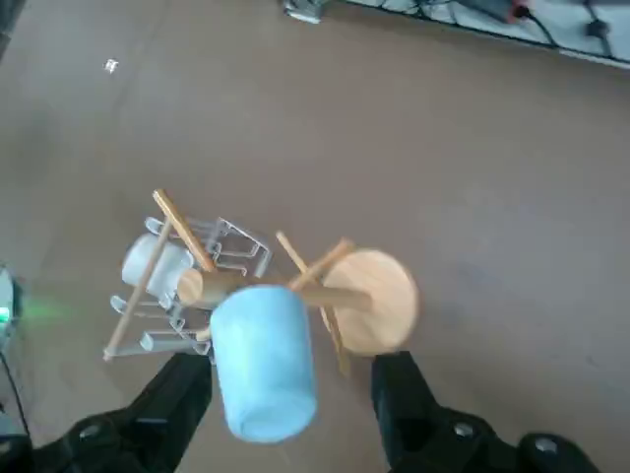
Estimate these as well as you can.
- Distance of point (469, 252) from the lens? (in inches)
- 20 in
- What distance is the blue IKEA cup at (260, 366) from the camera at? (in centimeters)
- 25 cm
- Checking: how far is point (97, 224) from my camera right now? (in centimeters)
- 91 cm
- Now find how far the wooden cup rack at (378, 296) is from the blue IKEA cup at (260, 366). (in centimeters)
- 32 cm
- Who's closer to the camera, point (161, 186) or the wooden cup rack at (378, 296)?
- the wooden cup rack at (378, 296)
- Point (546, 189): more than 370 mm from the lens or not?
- yes
